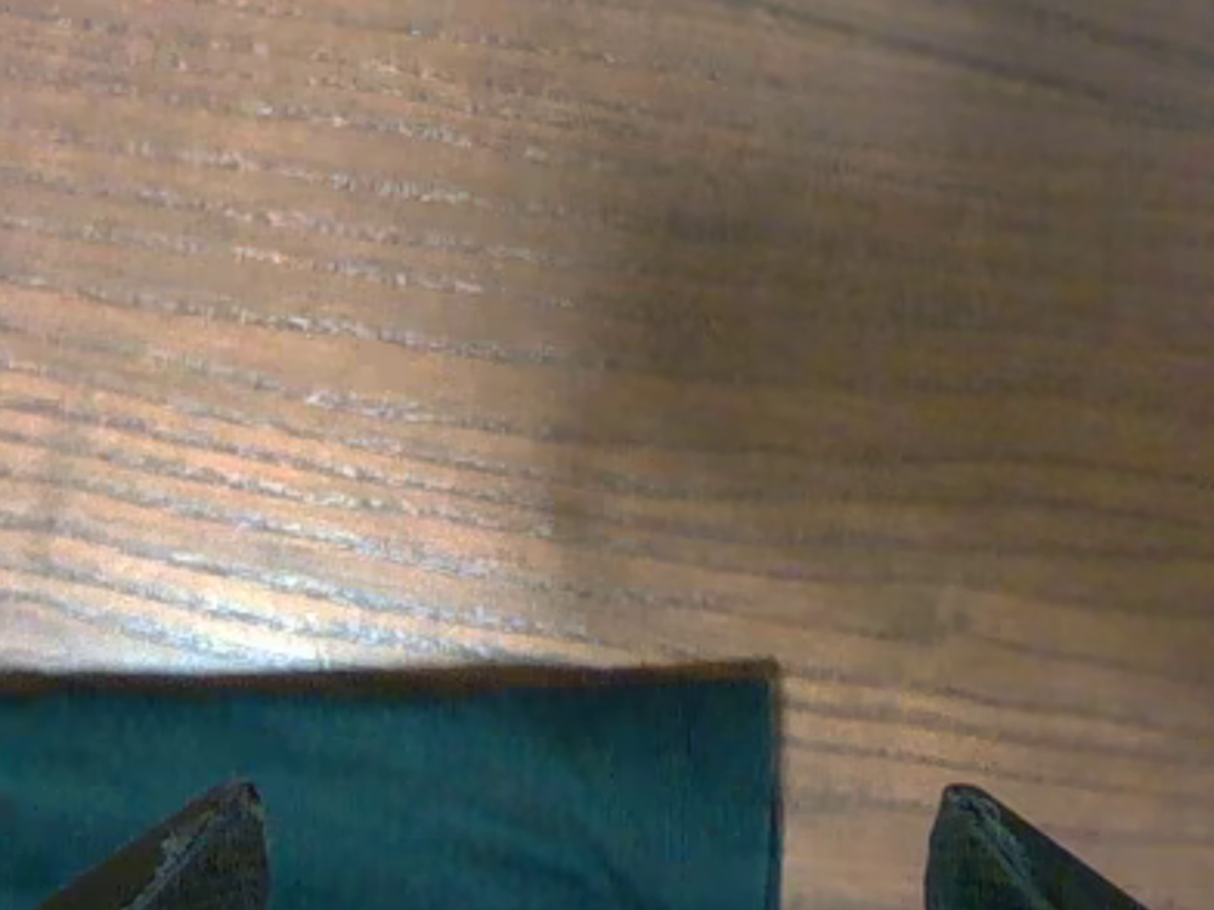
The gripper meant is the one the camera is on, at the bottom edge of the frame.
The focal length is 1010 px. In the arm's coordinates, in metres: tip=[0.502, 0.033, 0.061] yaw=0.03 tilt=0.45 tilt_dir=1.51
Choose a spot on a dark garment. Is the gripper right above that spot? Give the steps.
Dark garment: pixel (524, 827)
Spot straight below the gripper: (578, 717)
Offset right in the image ≈ -0.009 m
Offset up in the image ≈ -0.018 m
Image right, in the arm's axes = (cos(yaw), sin(yaw)) = (cos(0.03), sin(0.03)) = (1.000, 0.030)
Image up, in the arm's axes = (-sin(yaw), cos(yaw)) = (-0.030, 1.000)
Move = offset right · image right + offset up · image up = -0.009 · (1.000, 0.030) + (-0.018) · (-0.030, 1.000) = (-0.008, -0.018) m
New position = tip + move = (0.502, 0.033) + (-0.008, -0.018) = (0.494, 0.015) m
Distance to move = √((-0.008)² + (-0.018)²) = 0.01970 m
Lined up (within 0.02 m)? 0.01970 < 0.02, so yes
